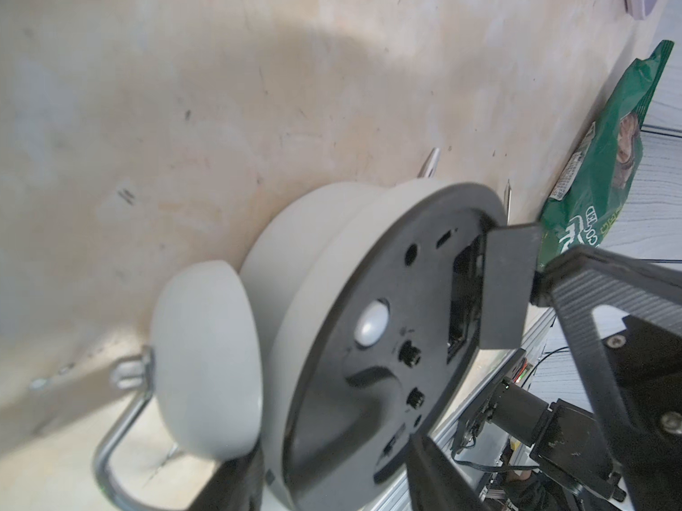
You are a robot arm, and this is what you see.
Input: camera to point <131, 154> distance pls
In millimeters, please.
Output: Its depth is about 73 millimeters.
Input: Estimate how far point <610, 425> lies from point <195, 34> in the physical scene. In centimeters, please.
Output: Just about 17.8 centimeters.
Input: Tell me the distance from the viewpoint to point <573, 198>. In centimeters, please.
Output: Maybe 32.1 centimeters.
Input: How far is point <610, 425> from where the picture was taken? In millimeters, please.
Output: About 113 millimeters.
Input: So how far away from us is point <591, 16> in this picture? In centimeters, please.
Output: That's 25.1 centimeters.
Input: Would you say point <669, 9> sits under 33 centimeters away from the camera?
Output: no
